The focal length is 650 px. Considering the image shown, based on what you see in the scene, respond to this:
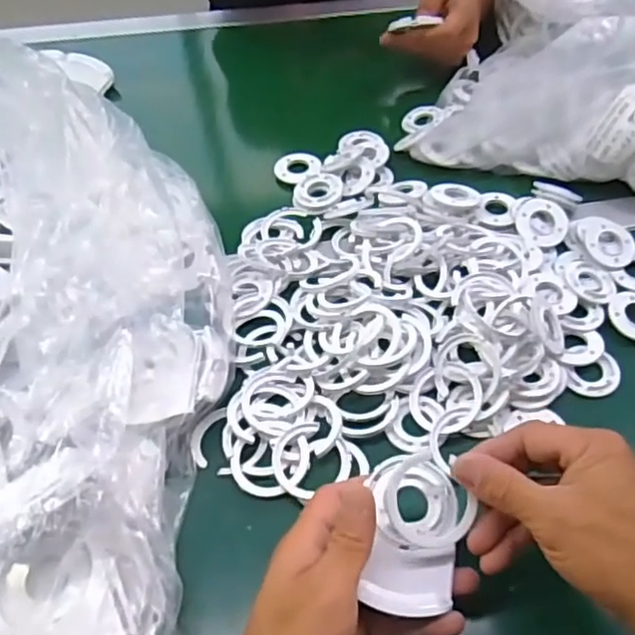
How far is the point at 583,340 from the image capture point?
0.47m

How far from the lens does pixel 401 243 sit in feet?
1.72

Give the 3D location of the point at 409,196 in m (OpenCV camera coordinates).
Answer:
(0.082, -0.106, 0.568)

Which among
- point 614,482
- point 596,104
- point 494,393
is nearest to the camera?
point 614,482

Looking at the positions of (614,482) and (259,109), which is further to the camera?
(259,109)

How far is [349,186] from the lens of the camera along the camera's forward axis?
59.9 centimetres

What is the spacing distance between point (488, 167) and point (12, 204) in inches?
15.92

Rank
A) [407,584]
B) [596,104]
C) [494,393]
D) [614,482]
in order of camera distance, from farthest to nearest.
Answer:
[596,104] > [494,393] > [407,584] > [614,482]

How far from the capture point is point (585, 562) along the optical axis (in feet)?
0.95

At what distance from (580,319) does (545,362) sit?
0.183 feet

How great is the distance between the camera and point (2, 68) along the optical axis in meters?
0.58

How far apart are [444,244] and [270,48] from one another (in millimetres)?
563

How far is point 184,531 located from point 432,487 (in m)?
0.16

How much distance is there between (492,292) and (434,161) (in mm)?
191

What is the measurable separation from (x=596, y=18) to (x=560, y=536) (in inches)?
20.14

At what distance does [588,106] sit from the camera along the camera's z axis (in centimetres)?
58.6

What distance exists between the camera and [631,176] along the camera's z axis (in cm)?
55.8

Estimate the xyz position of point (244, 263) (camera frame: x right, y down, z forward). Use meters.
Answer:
(-0.055, -0.042, 0.526)

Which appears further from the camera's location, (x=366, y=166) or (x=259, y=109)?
(x=259, y=109)

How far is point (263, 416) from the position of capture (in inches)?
17.41

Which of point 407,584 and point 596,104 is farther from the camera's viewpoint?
point 596,104

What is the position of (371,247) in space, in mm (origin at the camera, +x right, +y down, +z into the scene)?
(46, -57, 527)

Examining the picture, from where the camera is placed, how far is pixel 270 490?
41.6cm
